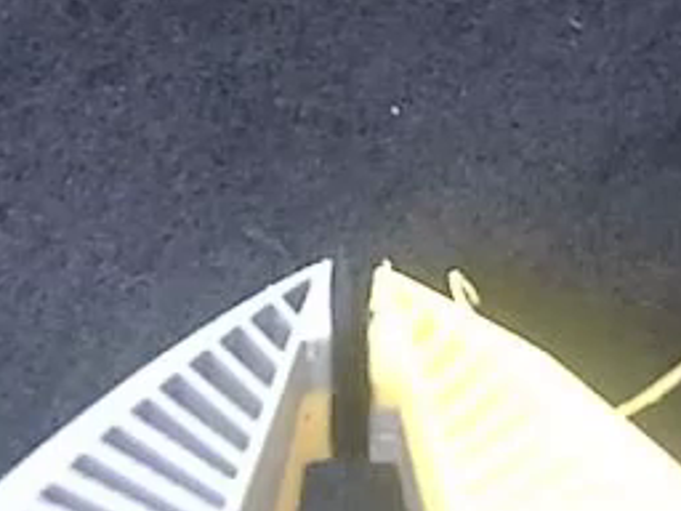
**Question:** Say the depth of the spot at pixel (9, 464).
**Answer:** 0.141 meters

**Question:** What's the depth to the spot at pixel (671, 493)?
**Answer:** 0.089 meters

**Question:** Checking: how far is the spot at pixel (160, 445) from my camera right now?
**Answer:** 0.099 meters

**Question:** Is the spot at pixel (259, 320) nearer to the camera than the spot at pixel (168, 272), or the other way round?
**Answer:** The spot at pixel (259, 320)

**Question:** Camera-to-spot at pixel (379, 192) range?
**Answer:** 0.132 meters

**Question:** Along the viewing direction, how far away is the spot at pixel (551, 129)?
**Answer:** 0.128 meters

